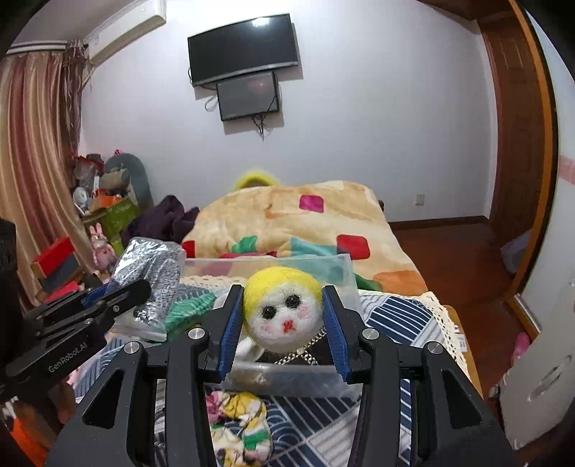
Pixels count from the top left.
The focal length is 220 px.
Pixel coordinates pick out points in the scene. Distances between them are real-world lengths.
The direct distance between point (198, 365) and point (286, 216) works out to 63.3 centimeters.
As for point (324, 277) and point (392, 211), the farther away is point (392, 211).
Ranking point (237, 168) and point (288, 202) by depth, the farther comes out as point (237, 168).
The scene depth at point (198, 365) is 6.3 centimeters.
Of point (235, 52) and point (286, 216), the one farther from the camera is point (235, 52).
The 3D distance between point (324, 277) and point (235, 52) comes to 149.6 centimeters.
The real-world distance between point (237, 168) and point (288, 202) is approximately 89.6 centimeters.
